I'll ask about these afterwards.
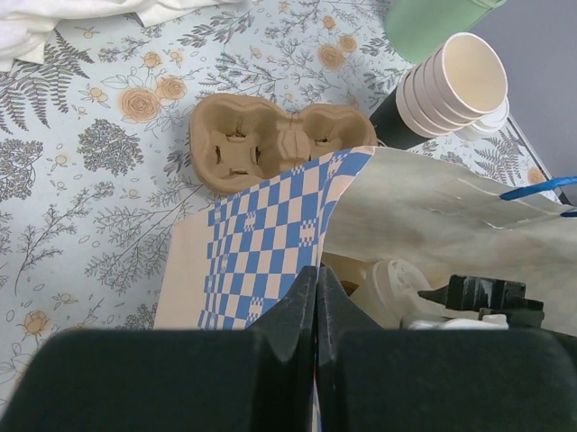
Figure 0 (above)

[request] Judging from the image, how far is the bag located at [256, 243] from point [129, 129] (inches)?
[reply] Approx. 12.1 inches.
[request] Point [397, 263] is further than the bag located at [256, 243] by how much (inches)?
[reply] Approx. 6.4 inches.
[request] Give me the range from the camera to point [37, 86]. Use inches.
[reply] Approx. 16.2 inches.
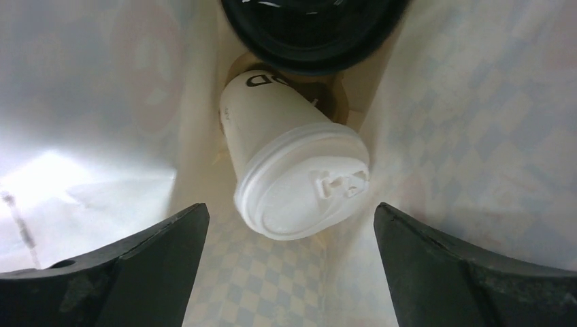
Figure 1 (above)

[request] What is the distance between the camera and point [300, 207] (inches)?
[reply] Approx. 6.8 inches.
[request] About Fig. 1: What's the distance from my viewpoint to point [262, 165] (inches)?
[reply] Approx. 6.1 inches.
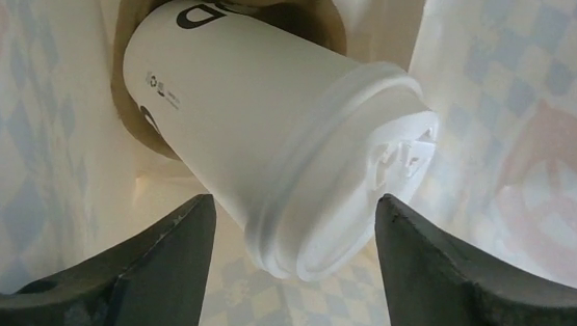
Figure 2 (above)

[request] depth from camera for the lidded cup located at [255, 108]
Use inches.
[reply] Approx. 6.5 inches.
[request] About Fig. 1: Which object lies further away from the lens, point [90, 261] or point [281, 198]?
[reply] Point [281, 198].
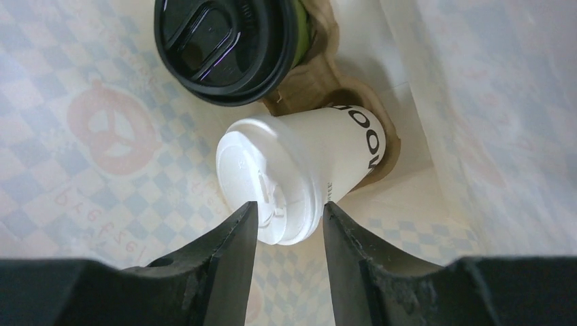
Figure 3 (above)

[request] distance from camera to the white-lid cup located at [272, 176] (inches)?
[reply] Approx. 6.2 inches.
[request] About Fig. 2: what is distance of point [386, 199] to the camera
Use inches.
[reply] Approx. 5.4 inches.
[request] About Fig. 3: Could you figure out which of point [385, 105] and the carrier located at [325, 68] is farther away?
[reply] Point [385, 105].
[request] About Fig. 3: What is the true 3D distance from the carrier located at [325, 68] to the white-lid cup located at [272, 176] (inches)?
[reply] Approx. 4.9 inches.
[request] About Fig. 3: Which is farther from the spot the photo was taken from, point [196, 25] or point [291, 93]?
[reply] Point [291, 93].
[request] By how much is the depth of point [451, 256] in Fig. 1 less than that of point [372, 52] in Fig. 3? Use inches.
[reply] 7.3 inches.
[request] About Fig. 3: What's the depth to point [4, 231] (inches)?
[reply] Approx. 5.4 inches.
